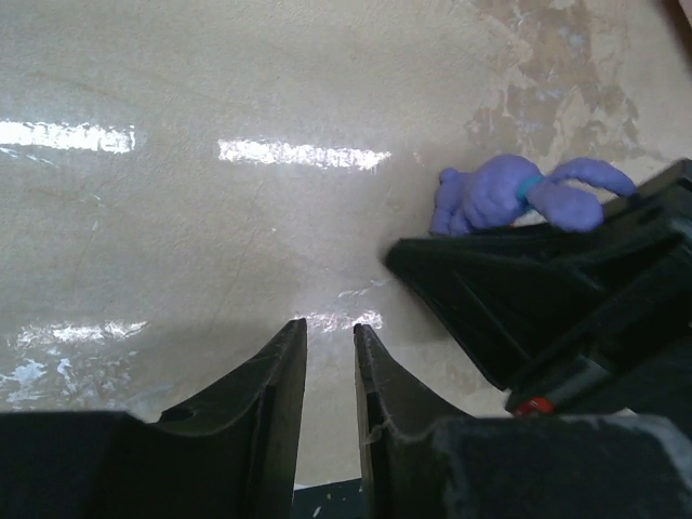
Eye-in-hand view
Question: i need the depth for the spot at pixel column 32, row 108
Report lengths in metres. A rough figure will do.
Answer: roughly 0.16 m

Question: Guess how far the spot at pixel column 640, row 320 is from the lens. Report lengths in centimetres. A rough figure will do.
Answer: roughly 14 cm

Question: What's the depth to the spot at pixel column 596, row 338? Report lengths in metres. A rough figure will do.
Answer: roughly 0.14 m

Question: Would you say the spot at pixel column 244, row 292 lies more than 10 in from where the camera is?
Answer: no

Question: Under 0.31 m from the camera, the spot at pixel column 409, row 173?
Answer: yes

